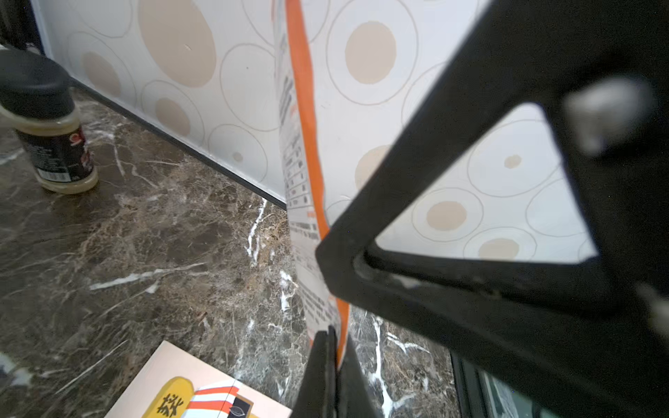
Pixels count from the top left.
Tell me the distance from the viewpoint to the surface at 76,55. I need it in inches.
13.7 in.
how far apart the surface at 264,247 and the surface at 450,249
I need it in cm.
31.9 cm.
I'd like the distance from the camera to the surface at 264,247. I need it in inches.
11.4 in.
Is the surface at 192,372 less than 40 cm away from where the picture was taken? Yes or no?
Yes.
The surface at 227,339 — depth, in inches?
8.5 in.
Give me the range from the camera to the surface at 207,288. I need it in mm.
233 mm.
